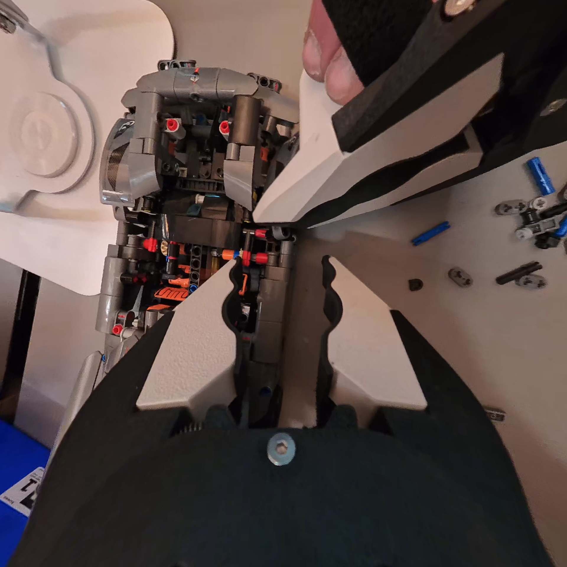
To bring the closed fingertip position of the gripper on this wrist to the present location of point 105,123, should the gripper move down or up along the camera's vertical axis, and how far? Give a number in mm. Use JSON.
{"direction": "up", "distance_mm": 109}

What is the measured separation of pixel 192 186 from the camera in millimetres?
144

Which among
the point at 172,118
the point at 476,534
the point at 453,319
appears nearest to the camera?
the point at 476,534

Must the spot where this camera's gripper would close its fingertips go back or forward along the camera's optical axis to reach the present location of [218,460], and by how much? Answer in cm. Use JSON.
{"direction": "back", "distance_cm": 10.4}

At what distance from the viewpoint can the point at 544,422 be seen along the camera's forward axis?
164 millimetres

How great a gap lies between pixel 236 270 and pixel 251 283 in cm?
3.1

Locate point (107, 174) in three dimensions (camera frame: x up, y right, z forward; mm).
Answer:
(64, -103, 139)

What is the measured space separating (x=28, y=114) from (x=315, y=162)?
0.248 metres

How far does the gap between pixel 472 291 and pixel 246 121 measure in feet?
0.580

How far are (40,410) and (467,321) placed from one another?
1.255ft

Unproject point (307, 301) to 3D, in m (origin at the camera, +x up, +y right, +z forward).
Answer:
(-0.014, 0.018, 0.181)

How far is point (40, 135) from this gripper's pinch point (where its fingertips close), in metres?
0.217

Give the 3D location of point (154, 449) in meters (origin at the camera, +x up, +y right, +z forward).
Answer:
(-0.034, -0.027, 0.049)

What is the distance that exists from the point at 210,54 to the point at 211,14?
0.025 metres

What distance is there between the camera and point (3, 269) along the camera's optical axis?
220 millimetres

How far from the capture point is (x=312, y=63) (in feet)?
0.290

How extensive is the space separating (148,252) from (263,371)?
107 mm

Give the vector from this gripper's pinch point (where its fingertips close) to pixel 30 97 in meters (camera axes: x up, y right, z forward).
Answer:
(0.128, -0.194, 0.031)

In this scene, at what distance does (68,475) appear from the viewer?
4.9cm

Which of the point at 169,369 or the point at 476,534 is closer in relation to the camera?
the point at 476,534

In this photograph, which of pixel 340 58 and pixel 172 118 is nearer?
pixel 340 58

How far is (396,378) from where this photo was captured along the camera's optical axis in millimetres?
67

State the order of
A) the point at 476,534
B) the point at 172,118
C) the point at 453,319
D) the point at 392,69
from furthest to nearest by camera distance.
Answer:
1. the point at 453,319
2. the point at 172,118
3. the point at 392,69
4. the point at 476,534

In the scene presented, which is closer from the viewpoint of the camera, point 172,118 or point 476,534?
point 476,534

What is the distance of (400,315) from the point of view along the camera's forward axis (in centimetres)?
8.9

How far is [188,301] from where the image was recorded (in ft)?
0.315

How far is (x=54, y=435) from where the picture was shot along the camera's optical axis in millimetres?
232
